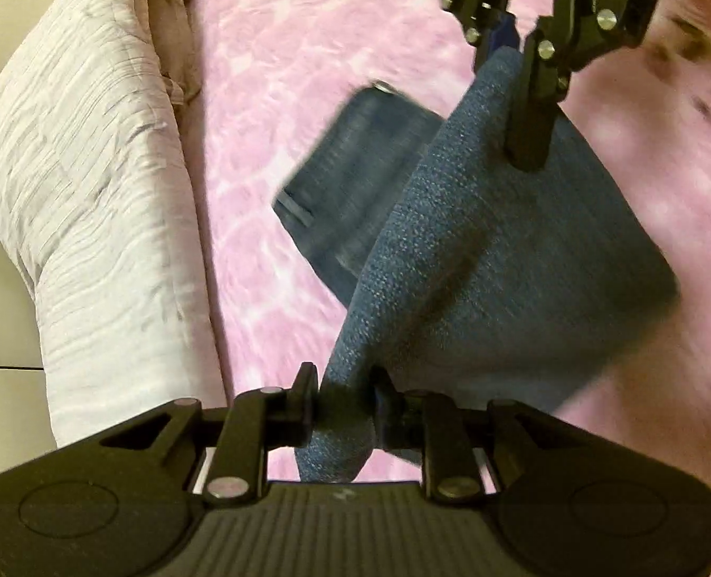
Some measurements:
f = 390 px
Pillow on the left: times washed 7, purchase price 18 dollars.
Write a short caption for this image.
Grippers handling dark blue fabric
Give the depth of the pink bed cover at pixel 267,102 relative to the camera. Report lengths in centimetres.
54.4cm
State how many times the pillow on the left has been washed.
The pillow on the left has been washed 7 times.
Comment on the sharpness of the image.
Partly blurred, with some softness on the fabric
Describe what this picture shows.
Black robotic grippers hold a piece of dark blue fabric above a pink patterned cover, with another folded dark blue cloth lying behind it and a whitish pillow on the left.
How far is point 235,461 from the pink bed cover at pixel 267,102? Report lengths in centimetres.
58.2cm
